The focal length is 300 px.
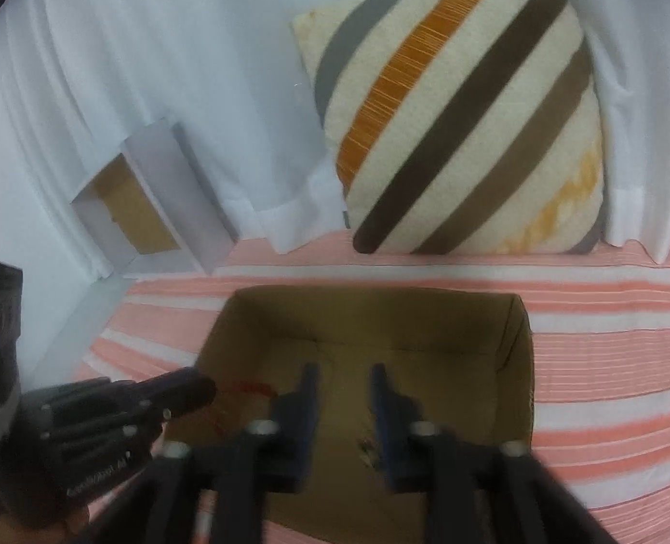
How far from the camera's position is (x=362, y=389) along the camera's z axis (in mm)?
283

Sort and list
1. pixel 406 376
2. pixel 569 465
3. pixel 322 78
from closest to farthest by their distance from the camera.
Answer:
pixel 569 465 → pixel 406 376 → pixel 322 78

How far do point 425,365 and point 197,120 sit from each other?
0.520 meters

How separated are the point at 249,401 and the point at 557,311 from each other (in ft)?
1.232

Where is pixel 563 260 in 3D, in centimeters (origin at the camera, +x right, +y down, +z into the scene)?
(31.0, -2.1, 31.6)

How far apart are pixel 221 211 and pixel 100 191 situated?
0.461 m

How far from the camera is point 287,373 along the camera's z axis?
1.062ft

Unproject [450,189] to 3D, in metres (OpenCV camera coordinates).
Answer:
(0.135, -0.099, 0.320)

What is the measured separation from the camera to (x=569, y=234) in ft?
0.963

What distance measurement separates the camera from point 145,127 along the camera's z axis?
0.385m

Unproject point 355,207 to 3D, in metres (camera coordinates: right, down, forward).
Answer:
(0.029, -0.090, 0.408)

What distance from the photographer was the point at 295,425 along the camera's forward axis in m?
0.079

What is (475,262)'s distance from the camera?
1.202 feet

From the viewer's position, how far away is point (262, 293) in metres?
0.302

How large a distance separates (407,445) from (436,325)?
19.8 centimetres

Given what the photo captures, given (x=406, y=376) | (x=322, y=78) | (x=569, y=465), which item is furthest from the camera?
(x=322, y=78)

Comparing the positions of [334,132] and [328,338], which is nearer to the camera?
[328,338]

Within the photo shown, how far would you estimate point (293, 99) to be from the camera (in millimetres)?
376

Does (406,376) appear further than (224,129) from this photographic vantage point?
No

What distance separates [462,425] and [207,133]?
1.852 ft

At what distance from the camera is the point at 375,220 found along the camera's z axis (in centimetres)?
39.9

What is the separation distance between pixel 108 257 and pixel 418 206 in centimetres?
87.6
